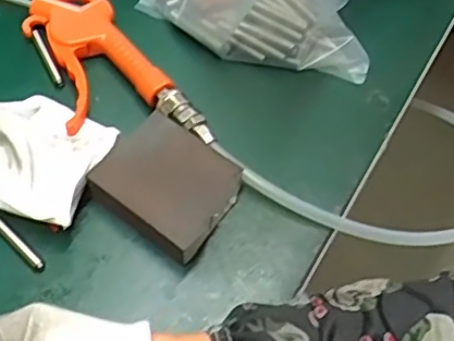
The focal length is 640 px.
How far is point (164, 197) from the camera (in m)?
0.399
